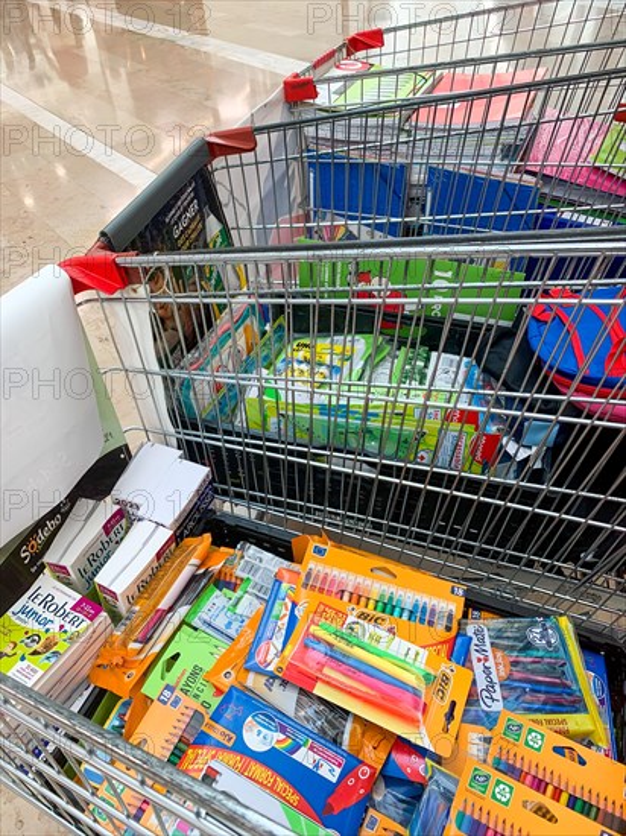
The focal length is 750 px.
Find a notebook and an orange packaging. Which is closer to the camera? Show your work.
Notebook: at (479, 105), depth: about 115.8 cm
Orange packaging: at (382, 590), depth: about 79.3 cm
Compare the depths: 79.3 < 115.8
Closer: orange packaging
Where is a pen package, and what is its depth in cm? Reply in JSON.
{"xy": [377, 674], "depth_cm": 69.2}
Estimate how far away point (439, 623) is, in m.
0.762
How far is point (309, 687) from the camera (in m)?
0.692
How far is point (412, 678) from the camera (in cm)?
68.9
